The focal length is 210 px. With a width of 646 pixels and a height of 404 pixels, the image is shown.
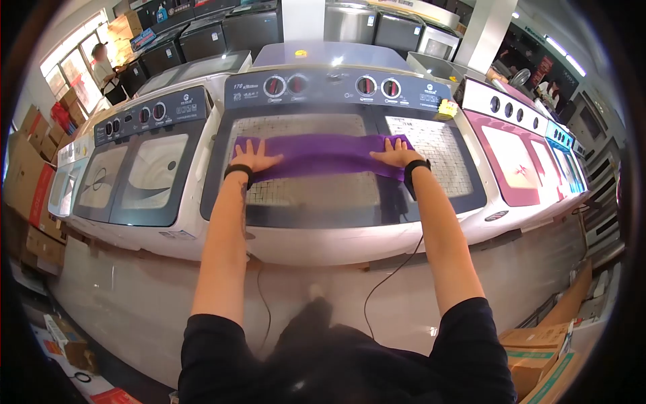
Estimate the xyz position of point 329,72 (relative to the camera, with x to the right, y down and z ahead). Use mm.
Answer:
(43, -427, 610)

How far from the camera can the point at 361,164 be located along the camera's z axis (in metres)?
0.54

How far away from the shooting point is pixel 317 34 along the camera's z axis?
5.188ft

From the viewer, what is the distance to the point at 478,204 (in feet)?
1.72

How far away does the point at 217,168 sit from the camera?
0.53m

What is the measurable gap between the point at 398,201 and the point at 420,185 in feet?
0.53

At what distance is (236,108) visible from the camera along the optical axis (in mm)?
623

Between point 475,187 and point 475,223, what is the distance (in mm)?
168

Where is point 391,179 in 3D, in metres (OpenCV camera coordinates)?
(0.203, -0.051, 0.533)

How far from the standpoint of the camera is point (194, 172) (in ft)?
1.86

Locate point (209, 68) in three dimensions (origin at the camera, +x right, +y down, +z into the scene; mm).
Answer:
(-597, -724, 870)

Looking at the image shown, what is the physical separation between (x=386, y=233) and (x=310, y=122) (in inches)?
19.87

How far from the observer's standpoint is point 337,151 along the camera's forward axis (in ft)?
1.79

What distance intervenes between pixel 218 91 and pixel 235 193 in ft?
2.34

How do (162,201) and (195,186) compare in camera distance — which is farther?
(195,186)

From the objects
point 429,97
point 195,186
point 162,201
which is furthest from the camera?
point 429,97

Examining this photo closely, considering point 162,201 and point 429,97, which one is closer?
point 162,201

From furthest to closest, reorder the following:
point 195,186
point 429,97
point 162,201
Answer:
1. point 429,97
2. point 195,186
3. point 162,201

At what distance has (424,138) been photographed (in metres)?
0.60

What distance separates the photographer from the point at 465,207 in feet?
1.74

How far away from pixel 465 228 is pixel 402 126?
0.45 metres

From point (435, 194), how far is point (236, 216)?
1.121ft
